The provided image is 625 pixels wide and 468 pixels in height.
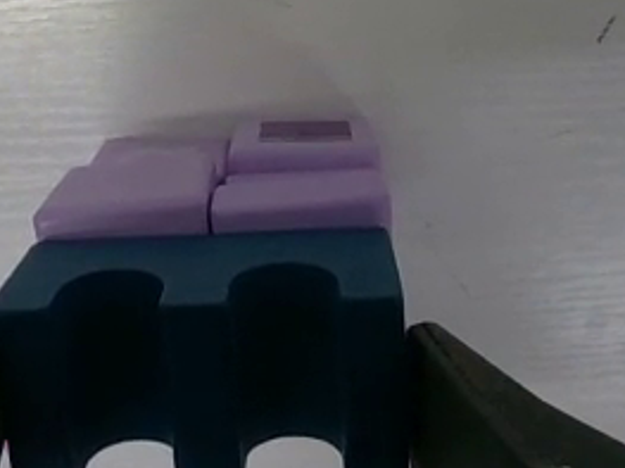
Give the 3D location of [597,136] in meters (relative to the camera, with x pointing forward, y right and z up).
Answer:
(0.214, 0.063, 0.022)

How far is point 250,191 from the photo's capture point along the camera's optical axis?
160 millimetres

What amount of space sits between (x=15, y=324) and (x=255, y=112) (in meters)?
0.093

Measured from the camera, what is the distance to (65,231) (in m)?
0.153

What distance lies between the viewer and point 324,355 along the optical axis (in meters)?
0.144

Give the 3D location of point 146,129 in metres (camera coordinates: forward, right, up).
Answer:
(0.209, -0.038, 0.024)

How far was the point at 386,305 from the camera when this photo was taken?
13.1 centimetres

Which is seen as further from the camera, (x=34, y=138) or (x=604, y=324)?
(x=604, y=324)

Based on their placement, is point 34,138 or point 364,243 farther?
point 34,138

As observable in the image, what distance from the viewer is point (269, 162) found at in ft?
0.575

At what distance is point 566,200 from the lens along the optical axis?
0.717 ft

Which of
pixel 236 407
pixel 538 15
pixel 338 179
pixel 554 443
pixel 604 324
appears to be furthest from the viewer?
pixel 604 324

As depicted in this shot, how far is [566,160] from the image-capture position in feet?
0.706

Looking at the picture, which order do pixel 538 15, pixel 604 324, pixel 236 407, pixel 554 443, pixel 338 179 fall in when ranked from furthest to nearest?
pixel 604 324
pixel 538 15
pixel 338 179
pixel 236 407
pixel 554 443

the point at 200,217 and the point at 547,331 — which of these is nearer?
the point at 200,217

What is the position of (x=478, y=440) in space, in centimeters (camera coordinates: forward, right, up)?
(10.4, 1.8, -2.3)

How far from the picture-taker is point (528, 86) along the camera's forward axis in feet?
0.685

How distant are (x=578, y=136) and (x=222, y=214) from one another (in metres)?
0.098

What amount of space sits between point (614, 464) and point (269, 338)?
0.206ft

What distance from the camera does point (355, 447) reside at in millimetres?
138

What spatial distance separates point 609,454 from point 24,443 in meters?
0.084

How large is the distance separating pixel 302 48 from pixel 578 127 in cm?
6.4

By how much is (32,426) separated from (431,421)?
0.191 ft
